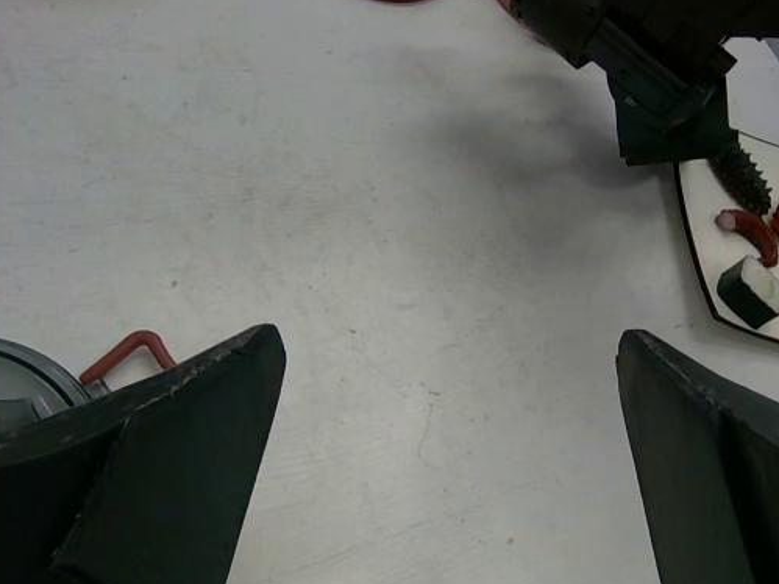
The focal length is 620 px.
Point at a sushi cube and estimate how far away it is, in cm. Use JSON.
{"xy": [750, 289], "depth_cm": 42.6}
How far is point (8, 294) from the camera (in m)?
0.283
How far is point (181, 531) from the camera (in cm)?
10.1
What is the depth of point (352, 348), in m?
0.337
